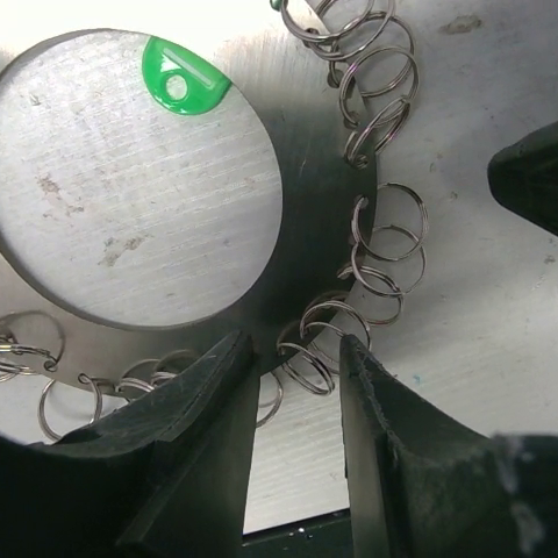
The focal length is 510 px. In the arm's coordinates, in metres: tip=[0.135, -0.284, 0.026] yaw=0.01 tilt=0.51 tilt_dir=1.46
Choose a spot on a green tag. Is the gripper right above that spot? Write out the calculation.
Green tag: at (172, 61)
Going straight down, the gripper lands at: (294, 321)
Gap right in the picture ≈ -0.030 m
Gap up in the picture ≈ 0.077 m
Picture right, in the arm's axes = (cos(yaw), sin(yaw)) = (cos(0.01), sin(0.01)) = (1.000, 0.010)
Picture up, in the arm's axes = (-sin(yaw), cos(yaw)) = (-0.010, 1.000)
Move = gap right × picture right + gap up × picture up = -0.030 × (1.000, 0.010) + 0.077 × (-0.010, 1.000) = (-0.031, 0.077) m
New position = tip + move = (0.135, -0.284) + (-0.031, 0.077) = (0.104, -0.207) m
Distance to move = √((-0.031)² + 0.077²) = 0.083 m
Lined up (within 0.02 m)? 0.083 ≥ 0.02, so no
